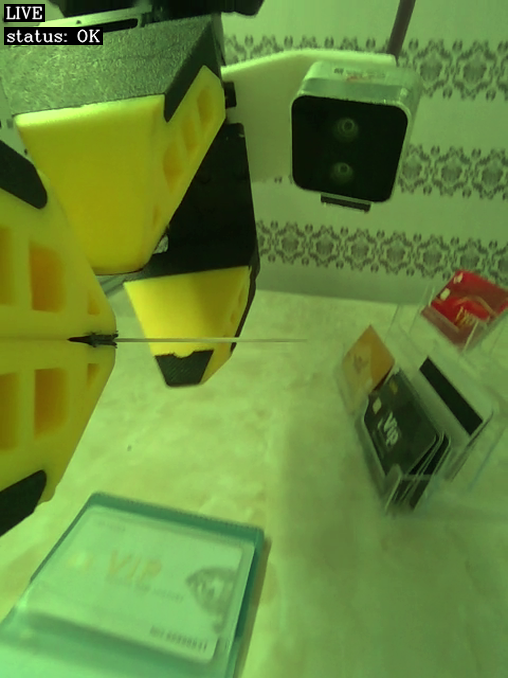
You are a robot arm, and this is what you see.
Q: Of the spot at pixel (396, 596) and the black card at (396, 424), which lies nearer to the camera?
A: The spot at pixel (396, 596)
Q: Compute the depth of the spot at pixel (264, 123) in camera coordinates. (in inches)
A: 6.5 in
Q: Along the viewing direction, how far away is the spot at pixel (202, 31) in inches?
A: 4.1 in
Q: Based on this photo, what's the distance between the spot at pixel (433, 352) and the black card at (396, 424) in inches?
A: 2.4 in
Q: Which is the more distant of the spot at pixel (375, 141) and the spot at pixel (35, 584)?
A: The spot at pixel (35, 584)
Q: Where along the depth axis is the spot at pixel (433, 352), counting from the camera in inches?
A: 11.9 in
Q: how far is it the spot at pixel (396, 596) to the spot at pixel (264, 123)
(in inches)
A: 8.9 in
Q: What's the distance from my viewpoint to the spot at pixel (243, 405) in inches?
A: 14.2 in
